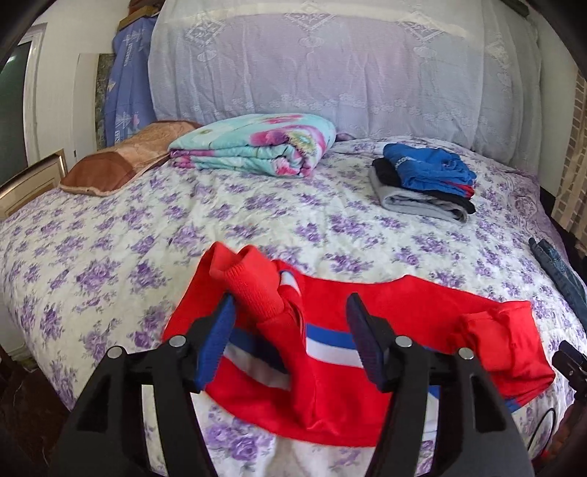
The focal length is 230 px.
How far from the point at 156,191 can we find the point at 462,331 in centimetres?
58.2

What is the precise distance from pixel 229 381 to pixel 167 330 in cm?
6.1

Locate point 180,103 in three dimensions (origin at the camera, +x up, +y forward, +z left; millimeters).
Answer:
(649, 823, 519)

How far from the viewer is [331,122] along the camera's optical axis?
779mm

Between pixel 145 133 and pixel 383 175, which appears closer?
pixel 383 175

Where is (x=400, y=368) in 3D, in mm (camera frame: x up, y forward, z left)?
(-43, 62, -37)

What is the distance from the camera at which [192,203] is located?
1.304 feet

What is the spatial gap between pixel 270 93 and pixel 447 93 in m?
0.70

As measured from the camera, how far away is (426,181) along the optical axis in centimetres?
41.6

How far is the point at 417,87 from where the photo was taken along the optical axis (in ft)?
1.96

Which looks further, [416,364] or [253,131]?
[253,131]

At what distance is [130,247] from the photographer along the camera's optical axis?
10.65 inches

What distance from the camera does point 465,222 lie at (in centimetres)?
42.9

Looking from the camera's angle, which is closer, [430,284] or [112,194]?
[430,284]

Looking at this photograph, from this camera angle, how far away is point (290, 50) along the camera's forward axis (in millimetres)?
639

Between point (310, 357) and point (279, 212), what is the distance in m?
0.24

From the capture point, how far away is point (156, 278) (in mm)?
227

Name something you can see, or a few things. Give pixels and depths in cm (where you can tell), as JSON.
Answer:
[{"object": "pale lace cloth", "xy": [330, 70]}, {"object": "folded turquoise floral quilt", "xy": [253, 145], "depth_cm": 52.1}, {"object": "ribbed red cuff", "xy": [253, 290]}, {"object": "purple-flowered white cover", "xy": [110, 235], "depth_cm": 28.7}, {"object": "brown pillow", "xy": [121, 165], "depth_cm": 46.5}]
